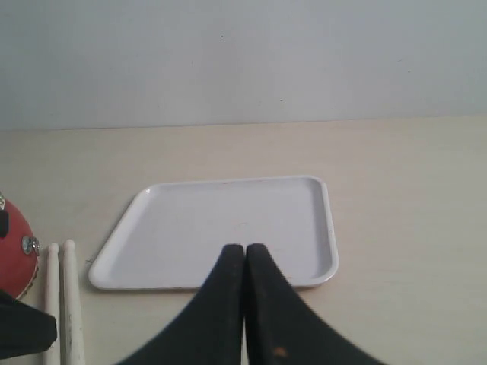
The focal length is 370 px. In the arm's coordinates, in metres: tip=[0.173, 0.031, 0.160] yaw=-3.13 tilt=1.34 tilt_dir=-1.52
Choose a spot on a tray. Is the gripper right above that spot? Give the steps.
Tray: pixel (164, 245)
Going straight down, the gripper lands: below the image
Offset right in the image ≈ -0.120 m
Offset up in the image ≈ 0.231 m
Image right, in the arm's axes = (cos(yaw), sin(yaw)) = (cos(-3.13), sin(-3.13)) = (-1.000, -0.012)
Image up, in the arm's axes = (-sin(yaw), cos(yaw)) = (0.012, -1.000)
Move = offset right · image right + offset up · image up = -0.120 · (-1.000, -0.012) + 0.231 · (0.012, -1.000) = (0.123, -0.230) m
Goal = tip + move = (0.173, 0.031) + (0.123, -0.230) = (0.296, -0.199) m
Distance to move = √(0.123² + (-0.230)²) = 0.261 m
Lined up (within 0.02 m)? 0.261 ≥ 0.02, so no
